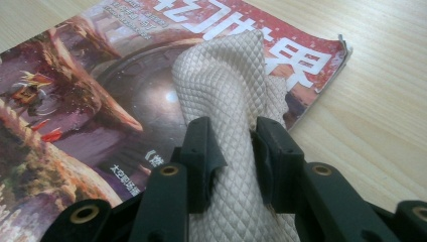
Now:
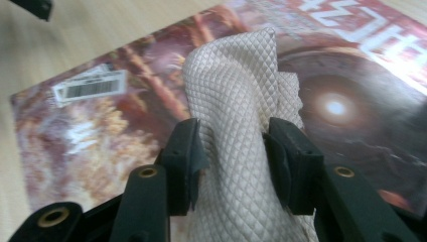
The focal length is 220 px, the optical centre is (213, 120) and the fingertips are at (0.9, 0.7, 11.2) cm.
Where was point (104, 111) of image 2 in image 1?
out of view
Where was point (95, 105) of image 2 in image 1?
out of view
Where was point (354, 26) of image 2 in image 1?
[202, 18]
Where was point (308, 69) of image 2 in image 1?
[153, 64]
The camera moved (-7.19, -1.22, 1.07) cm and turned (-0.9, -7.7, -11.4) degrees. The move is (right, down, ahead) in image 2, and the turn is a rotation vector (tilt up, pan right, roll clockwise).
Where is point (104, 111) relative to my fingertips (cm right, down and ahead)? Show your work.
Same point in image 1: out of view, so can't triangulate
Estimated depth ≈ 12.9 cm
Right of the camera = (x - centre x) × depth / focal length = (104 - 213) × 12.9 / 220 = -6.4 cm
Down from the camera = (y - centre y) × depth / focal length = (111 - 120) × 12.9 / 220 = -0.5 cm
Offset = (right, down, depth) - fingertips = (-6.4, -0.5, 12.9) - (0.9, 0.7, 11.2) = (-7.3, -1.2, 1.7) cm
Would closing now pinch that exact spot? no
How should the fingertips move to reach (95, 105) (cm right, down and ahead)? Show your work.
Same point in image 1: out of view, so can't triangulate
Estimated depth ≈ 13.1 cm
Right of the camera = (x - centre x) × depth / focal length = (95 - 213) × 13.1 / 220 = -7.0 cm
Down from the camera = (y - centre y) × depth / focal length = (105 - 120) × 13.1 / 220 = -0.9 cm
Offset = (right, down, depth) - fingertips = (-7.0, -0.9, 13.1) - (0.9, 0.7, 11.2) = (-7.9, -1.6, 1.9) cm
Would closing now pinch that exact spot? no
